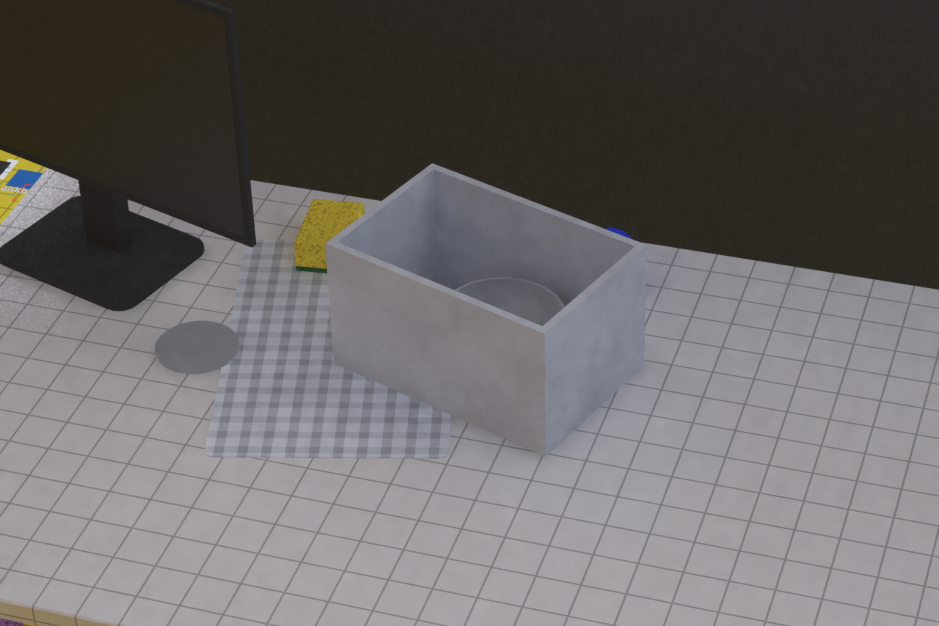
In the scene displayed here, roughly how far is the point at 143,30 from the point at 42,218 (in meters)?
0.417

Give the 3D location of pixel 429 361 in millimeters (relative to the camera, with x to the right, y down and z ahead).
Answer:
(-45, 54, 2718)

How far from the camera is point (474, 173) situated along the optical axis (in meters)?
3.386

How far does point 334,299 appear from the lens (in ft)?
9.071

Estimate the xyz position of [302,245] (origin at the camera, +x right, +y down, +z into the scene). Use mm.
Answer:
(-203, -82, 2953)

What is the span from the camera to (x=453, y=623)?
247.2 cm

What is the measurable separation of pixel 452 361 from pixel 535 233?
0.656 feet

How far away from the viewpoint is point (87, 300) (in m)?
2.937

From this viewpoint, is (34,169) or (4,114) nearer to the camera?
(4,114)

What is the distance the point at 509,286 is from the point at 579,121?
52.8 cm

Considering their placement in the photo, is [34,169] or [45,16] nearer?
[45,16]

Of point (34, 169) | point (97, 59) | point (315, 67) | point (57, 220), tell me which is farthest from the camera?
point (34, 169)

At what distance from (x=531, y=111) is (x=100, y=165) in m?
0.655

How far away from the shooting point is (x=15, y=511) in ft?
8.629

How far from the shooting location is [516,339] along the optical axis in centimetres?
261.1

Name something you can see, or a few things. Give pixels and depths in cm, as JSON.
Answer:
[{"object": "coaster", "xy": [196, 347], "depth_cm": 285.1}, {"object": "sponge", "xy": [321, 230], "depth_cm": 297.5}]

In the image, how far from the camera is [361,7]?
10.773 ft

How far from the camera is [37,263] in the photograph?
2.990 meters
